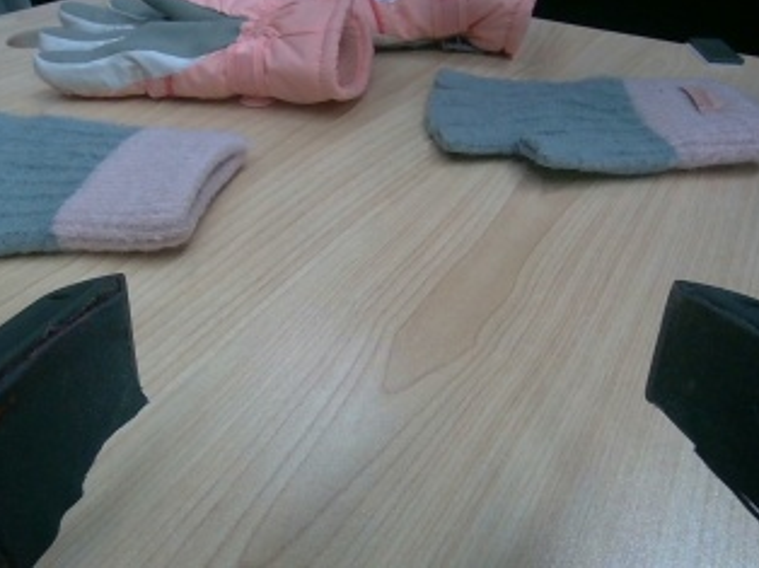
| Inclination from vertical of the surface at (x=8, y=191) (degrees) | 87° |
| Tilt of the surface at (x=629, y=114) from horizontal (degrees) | 4° |
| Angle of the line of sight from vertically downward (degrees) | 47° |
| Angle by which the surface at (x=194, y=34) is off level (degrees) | 20° |
